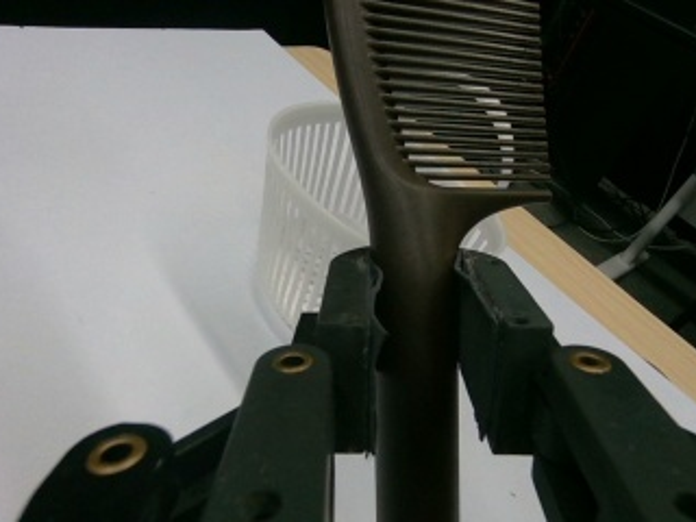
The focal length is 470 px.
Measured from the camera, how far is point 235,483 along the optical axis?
49 mm

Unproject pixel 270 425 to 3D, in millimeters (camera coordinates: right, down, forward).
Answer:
(-9, 20, 58)

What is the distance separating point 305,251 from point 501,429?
0.549 feet

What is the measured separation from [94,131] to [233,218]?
5.27 inches

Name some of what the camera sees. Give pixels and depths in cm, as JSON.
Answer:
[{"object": "comb", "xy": [427, 196], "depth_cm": 9.4}]

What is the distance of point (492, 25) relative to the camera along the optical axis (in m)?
0.10

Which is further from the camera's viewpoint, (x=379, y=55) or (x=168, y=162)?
(x=168, y=162)

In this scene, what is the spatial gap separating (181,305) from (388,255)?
0.672ft

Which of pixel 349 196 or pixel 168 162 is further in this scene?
pixel 168 162

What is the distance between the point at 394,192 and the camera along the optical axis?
0.09 m

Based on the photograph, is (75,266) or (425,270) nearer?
(425,270)

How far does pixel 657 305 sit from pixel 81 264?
165.5cm

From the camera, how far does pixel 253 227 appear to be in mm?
330

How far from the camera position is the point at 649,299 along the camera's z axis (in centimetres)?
147.3

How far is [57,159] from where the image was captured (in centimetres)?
33.3

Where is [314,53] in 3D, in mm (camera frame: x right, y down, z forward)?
(-43, -271, 618)

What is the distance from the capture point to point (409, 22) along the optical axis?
9.7cm

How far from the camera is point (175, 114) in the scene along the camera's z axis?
1.331 ft
